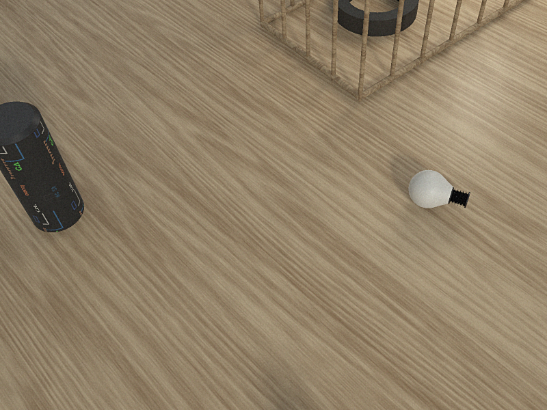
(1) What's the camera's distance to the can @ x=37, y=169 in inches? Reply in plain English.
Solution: Depth: 21.1 inches.
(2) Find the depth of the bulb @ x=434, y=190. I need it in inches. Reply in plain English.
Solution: The depth is 22.7 inches.
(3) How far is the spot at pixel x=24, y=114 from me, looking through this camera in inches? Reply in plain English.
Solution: 20.5 inches from the camera.
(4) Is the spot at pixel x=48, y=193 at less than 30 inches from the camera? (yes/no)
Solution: yes
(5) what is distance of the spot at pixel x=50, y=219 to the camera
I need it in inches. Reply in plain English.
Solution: Roughly 23.2 inches from the viewpoint.
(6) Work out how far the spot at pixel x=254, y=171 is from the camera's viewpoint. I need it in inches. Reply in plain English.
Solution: 25.4 inches, roughly.
